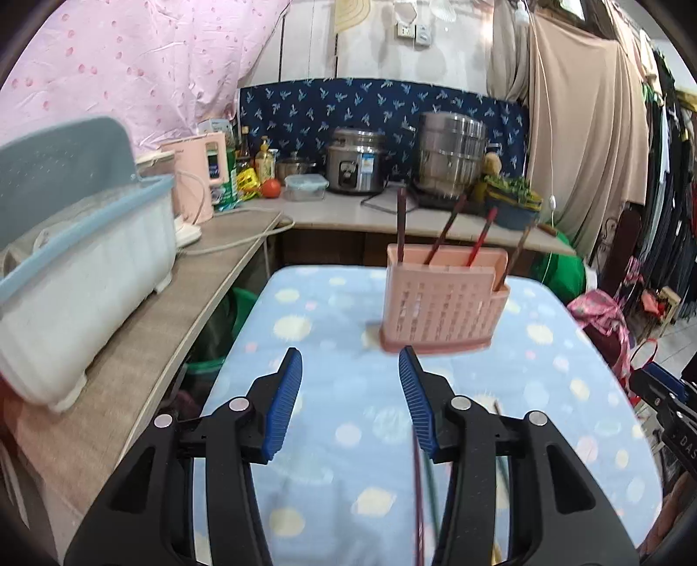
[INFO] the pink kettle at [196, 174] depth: 580 mm.
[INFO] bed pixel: Bed not found.
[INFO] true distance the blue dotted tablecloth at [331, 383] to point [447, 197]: 828 mm.
